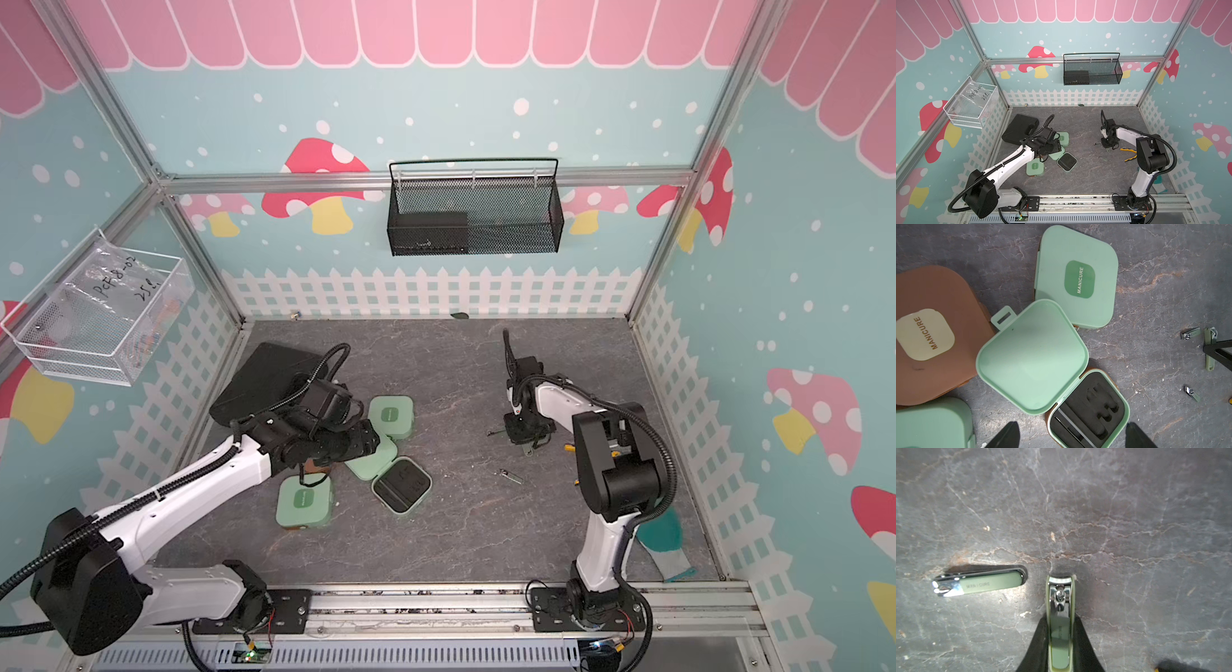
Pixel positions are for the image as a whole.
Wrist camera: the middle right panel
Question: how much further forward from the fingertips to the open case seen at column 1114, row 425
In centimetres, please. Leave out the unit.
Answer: 9.5

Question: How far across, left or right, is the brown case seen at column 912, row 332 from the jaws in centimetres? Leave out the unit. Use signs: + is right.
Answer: -14.3

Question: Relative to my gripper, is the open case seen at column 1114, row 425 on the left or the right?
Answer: right

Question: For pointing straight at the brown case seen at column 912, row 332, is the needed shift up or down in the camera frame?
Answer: up

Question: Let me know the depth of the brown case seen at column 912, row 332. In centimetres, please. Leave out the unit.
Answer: 13.6

